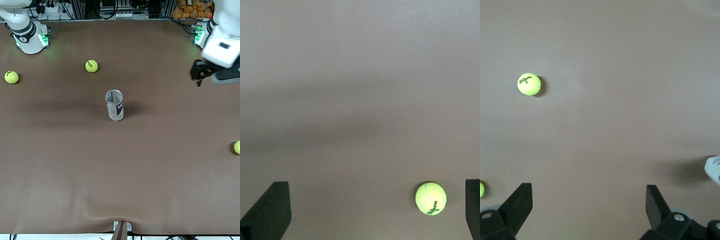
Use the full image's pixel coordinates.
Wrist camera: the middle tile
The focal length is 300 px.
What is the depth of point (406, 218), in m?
0.71
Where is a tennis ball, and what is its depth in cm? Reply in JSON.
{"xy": [431, 199], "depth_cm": 63.7}
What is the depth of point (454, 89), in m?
0.66
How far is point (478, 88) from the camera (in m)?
0.66
